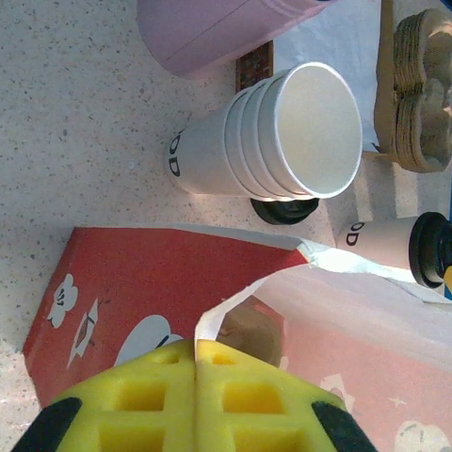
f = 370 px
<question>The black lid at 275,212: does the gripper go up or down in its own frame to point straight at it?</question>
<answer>down</answer>
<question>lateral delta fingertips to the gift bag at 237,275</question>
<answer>right 1.1 centimeters</answer>
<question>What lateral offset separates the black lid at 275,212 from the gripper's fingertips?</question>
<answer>right 8.7 centimeters</answer>
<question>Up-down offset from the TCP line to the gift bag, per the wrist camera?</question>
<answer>up 1.6 centimeters</answer>
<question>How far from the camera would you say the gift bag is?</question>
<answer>9.9 centimeters</answer>
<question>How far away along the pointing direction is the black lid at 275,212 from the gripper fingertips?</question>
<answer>30.2 centimeters</answer>
